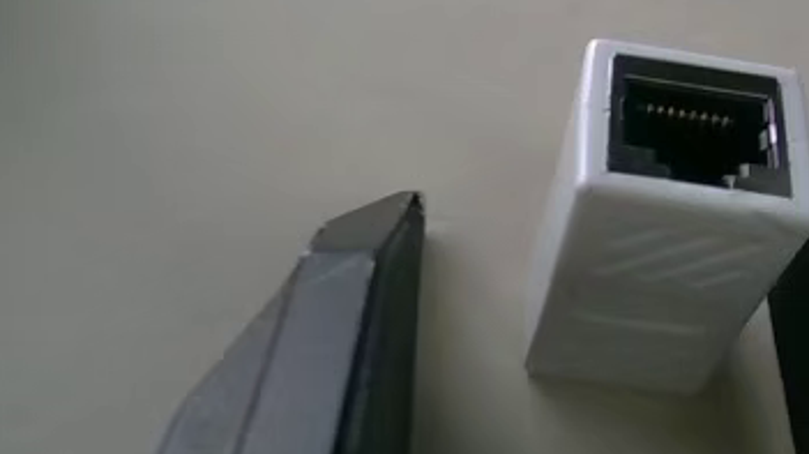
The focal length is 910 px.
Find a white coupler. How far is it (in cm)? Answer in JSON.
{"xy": [669, 222], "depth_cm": 8.0}
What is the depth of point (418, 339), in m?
0.100
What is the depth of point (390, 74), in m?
0.118
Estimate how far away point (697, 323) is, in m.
0.090
